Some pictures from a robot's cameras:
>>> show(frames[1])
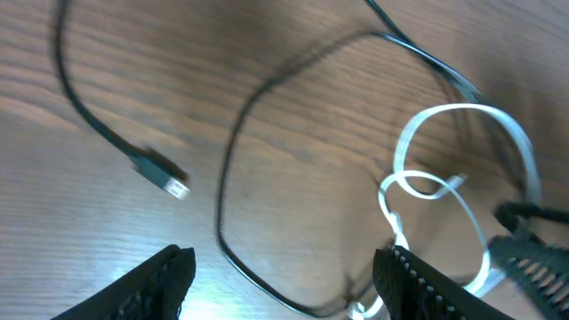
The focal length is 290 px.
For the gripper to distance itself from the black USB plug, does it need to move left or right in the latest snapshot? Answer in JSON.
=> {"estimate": "right"}
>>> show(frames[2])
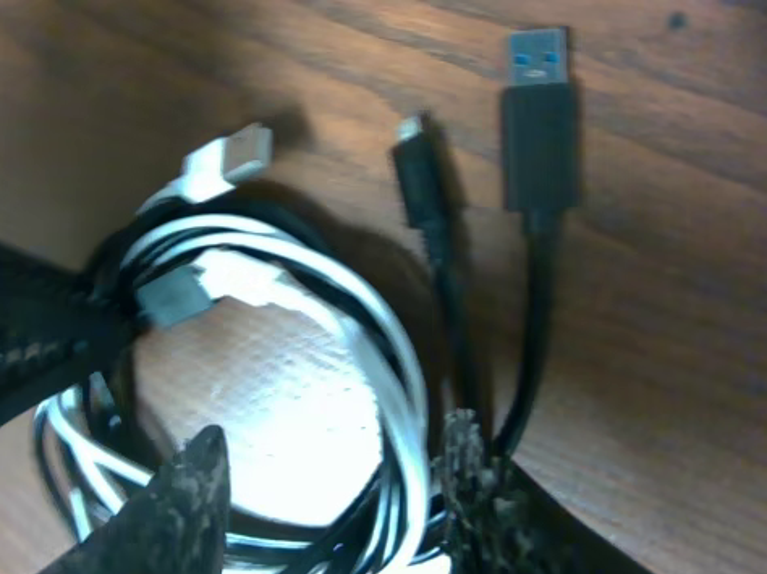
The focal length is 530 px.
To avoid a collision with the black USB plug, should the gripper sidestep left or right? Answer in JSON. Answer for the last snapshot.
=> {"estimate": "left"}
